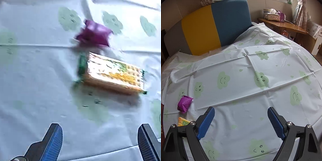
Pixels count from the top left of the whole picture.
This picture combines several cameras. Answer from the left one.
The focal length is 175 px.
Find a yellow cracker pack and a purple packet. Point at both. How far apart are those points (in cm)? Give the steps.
Yellow cracker pack: at (113, 75), depth ≈ 25.2 cm
Purple packet: at (93, 32), depth ≈ 27.1 cm
Gap in the image plane ≈ 7.6 cm
Depth gap = 27.1 - 25.2 = 1.9 cm
Straight-line distance = sqrt(gap in the image plane^2 + depth gap^2) = sqrt(7.6^2 + 1.9^2) = 7.8 cm
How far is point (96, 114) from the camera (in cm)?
22.9
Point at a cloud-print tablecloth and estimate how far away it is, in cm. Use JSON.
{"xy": [132, 10], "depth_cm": 40.4}
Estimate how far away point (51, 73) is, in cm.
23.6
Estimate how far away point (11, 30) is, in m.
0.246
